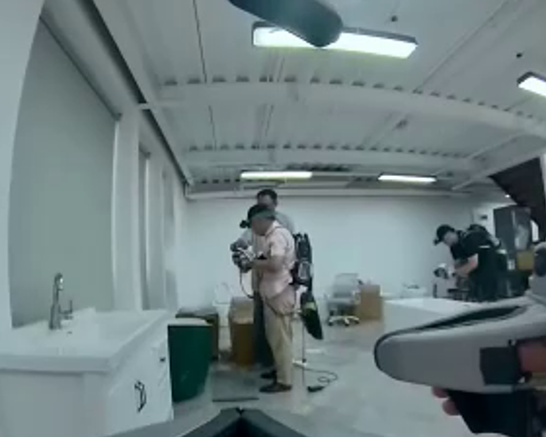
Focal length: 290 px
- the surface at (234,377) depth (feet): 8.1
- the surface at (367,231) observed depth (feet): 16.0
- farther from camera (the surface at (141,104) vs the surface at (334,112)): surface at (334,112)
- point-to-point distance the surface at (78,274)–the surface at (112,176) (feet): 3.6
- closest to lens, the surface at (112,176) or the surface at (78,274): surface at (78,274)
